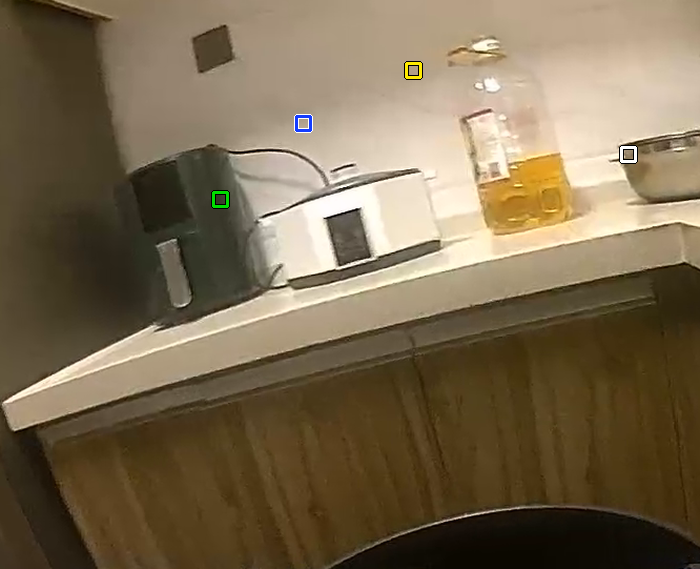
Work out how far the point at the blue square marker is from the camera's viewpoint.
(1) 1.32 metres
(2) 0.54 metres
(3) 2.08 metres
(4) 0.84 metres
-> (1) 1.32 metres
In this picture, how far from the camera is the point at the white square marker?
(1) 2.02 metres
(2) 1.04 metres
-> (2) 1.04 metres
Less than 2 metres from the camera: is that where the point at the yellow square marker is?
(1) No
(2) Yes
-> (2) Yes
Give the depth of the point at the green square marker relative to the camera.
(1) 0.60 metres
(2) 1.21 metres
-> (2) 1.21 metres
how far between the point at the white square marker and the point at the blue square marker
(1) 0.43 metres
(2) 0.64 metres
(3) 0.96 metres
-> (2) 0.64 metres
